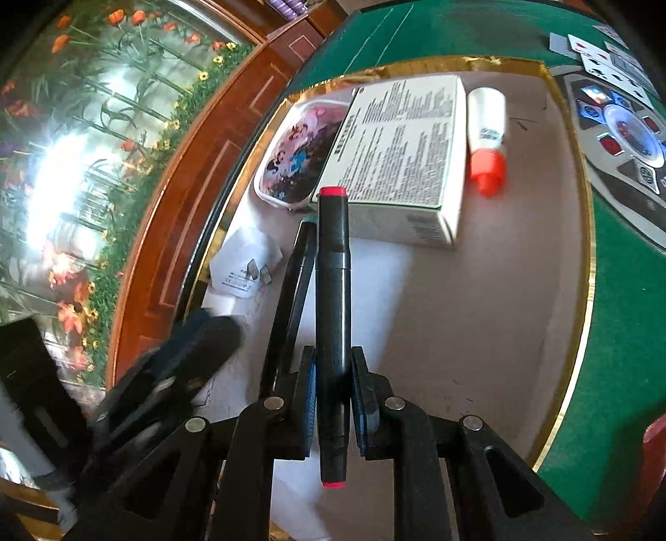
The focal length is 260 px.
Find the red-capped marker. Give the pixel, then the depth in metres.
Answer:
(330, 316), 0.101 metres

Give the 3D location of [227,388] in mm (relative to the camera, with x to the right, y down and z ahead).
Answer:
(-85, 84, 190)

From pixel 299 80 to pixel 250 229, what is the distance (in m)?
0.286

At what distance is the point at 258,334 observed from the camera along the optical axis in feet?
0.600

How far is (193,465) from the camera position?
4.7cm

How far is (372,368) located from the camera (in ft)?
0.422

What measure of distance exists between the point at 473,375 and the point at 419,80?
0.529ft

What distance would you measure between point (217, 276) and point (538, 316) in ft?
0.623

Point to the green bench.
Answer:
(615, 291)

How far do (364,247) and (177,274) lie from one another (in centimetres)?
86.6

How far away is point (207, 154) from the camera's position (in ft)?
2.529

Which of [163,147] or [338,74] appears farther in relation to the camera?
[163,147]

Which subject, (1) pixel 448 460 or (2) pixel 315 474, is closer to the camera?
(1) pixel 448 460

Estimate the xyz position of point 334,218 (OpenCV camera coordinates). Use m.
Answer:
(0.002, -0.028, 0.102)

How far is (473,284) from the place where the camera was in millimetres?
109

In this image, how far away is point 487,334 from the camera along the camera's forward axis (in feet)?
0.328

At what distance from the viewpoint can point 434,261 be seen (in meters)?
0.123

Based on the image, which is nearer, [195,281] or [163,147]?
[195,281]

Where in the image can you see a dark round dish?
(624, 137)

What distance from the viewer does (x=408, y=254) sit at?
5.23 inches
